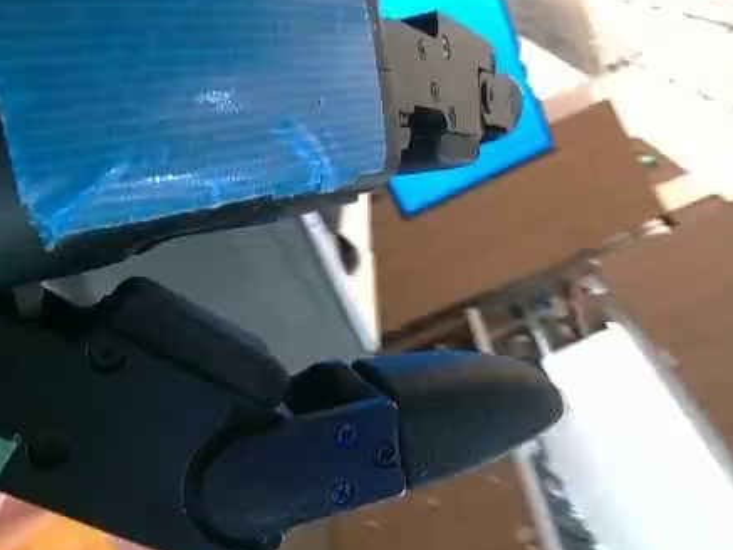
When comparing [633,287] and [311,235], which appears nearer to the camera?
[311,235]

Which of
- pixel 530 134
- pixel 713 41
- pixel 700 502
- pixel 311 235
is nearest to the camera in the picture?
pixel 311 235

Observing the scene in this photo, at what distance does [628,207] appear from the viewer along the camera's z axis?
11.395ft

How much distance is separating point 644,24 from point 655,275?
2493 millimetres

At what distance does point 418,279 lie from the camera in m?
4.14

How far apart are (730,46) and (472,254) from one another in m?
2.09

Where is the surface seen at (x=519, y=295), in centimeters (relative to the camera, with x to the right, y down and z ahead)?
(90.8, 12.7, 387.3)

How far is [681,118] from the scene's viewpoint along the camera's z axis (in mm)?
4635

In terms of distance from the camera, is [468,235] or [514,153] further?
[468,235]

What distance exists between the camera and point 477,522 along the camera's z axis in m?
2.48

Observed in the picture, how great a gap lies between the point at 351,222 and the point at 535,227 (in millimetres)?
2269

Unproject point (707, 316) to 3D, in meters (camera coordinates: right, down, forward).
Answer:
(1.459, 0.176, 2.735)

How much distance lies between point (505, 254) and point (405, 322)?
81.7 cm

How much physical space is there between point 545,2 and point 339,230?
4.21m

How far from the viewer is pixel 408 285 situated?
13.667ft

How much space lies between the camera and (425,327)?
4.13 metres

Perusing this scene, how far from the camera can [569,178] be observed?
355.3 cm

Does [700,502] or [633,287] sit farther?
[633,287]

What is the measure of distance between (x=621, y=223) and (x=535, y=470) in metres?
1.47

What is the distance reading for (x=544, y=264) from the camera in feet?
11.87

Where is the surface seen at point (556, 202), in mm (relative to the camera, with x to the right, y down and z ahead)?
(1038, -397, 3576)

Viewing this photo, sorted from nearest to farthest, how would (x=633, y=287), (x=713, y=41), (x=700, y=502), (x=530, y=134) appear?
(x=530, y=134) → (x=700, y=502) → (x=633, y=287) → (x=713, y=41)

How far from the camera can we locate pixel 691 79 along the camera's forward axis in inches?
177.07
